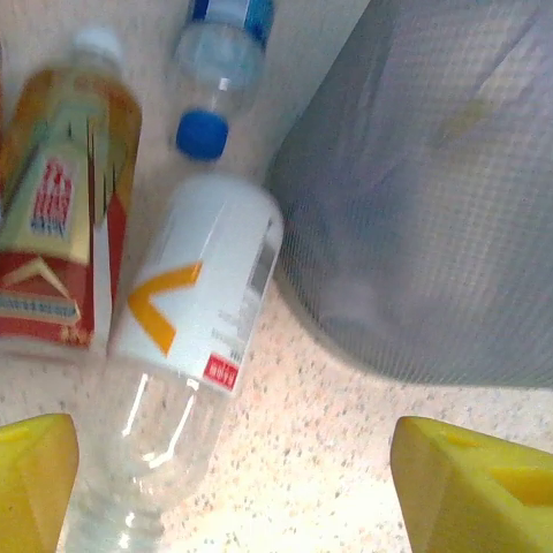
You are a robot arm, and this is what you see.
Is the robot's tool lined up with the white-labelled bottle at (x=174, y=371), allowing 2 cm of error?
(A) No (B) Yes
(A) No
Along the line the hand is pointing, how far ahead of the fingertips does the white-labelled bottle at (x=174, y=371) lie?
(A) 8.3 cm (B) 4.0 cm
(A) 8.3 cm
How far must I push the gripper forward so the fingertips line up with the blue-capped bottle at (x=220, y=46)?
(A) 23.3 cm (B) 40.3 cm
(A) 23.3 cm
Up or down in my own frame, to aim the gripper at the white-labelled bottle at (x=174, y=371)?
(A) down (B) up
(A) down
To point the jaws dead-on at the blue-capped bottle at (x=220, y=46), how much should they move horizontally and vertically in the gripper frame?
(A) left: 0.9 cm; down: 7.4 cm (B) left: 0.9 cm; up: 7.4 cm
(B) left: 0.9 cm; up: 7.4 cm
